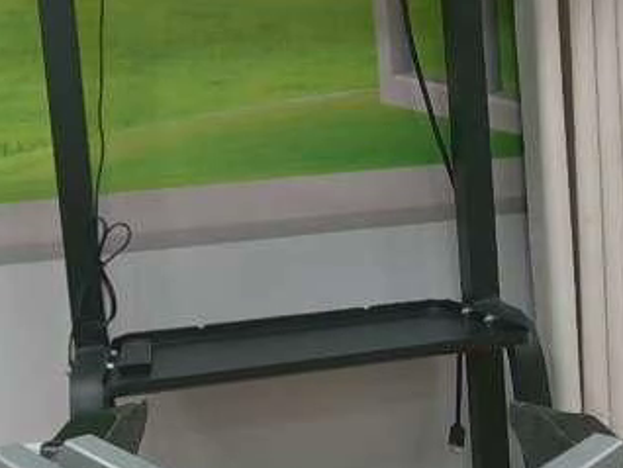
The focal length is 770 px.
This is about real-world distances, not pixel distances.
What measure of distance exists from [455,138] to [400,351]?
329mm

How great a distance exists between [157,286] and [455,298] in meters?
0.441

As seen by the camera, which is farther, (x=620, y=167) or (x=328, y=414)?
(x=328, y=414)

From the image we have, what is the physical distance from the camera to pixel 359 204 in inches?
44.02

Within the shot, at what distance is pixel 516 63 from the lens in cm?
112.5

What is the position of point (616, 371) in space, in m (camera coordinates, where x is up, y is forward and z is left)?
(-0.187, 1.042, -0.412)

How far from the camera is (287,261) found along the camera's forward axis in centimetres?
110.7

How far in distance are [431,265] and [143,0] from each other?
557mm

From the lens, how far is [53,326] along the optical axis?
1.059 meters

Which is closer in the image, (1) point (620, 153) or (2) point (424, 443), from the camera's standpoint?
(1) point (620, 153)

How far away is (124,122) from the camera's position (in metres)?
1.053

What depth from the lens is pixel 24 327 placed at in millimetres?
1053

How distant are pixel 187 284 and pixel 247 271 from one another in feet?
0.290

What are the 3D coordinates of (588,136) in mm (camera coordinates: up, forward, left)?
(128, 1013, -363)

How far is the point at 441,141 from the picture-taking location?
111.4cm

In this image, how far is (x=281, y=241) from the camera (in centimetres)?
110.3

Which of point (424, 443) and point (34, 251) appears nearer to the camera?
point (34, 251)
